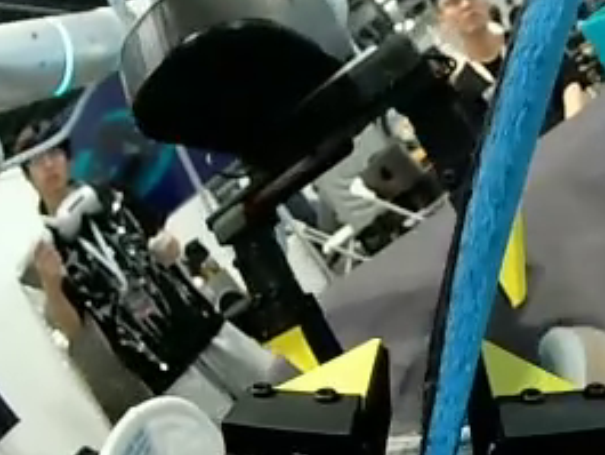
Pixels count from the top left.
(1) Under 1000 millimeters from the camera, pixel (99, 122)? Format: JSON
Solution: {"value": false}
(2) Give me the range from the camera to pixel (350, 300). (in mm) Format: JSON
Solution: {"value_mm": 766}
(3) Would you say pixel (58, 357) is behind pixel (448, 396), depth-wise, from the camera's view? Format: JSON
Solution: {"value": true}
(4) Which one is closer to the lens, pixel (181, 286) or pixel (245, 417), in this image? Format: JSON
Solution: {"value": "pixel (245, 417)"}
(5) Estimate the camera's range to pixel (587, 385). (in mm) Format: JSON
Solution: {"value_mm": 77}
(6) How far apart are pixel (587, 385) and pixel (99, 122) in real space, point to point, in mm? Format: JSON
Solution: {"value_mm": 2052}
